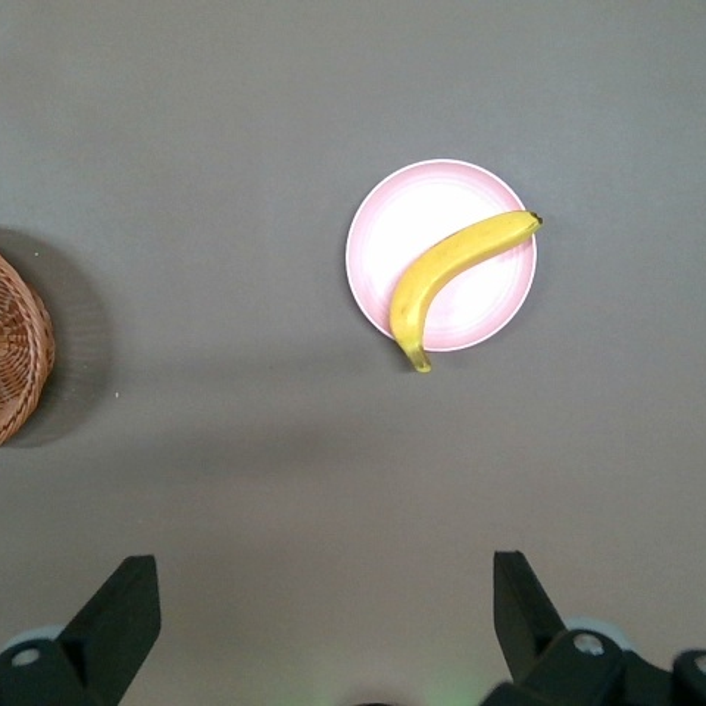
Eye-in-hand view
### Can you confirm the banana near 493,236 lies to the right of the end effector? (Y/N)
Y

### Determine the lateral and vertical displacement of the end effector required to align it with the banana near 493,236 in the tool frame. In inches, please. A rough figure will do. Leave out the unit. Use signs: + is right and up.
(6, 5)

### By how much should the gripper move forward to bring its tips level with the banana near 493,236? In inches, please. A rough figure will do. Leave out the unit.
16

